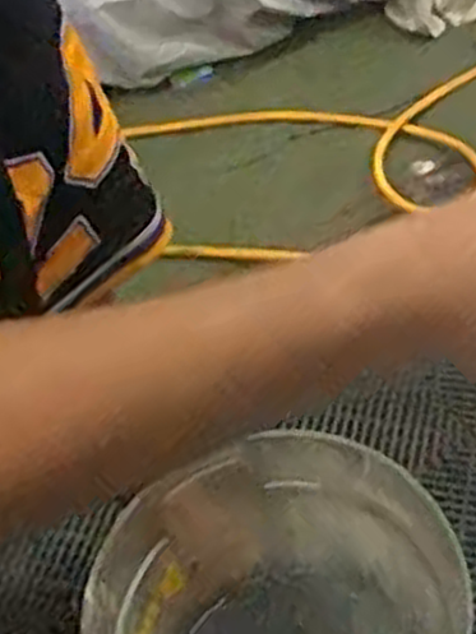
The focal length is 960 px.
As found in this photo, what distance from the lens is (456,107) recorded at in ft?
5.657

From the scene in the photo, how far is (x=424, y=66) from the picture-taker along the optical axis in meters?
1.733

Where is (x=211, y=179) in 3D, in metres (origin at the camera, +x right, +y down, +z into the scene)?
(-0.042, -0.226, 1.546)

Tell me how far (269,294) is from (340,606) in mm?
733

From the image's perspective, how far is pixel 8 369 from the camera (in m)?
0.301

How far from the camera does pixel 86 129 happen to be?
2.086ft

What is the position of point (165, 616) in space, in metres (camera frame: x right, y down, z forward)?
(-0.067, 0.283, 0.941)

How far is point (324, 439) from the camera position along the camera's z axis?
86.5 centimetres

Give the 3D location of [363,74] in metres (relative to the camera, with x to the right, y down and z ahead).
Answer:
(0.235, -0.455, 1.749)

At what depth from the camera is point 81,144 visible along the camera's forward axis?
636 millimetres

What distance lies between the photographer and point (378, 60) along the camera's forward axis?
1.747 meters

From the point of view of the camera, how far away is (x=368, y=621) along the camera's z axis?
3.163ft

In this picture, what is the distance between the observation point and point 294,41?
69.96 inches
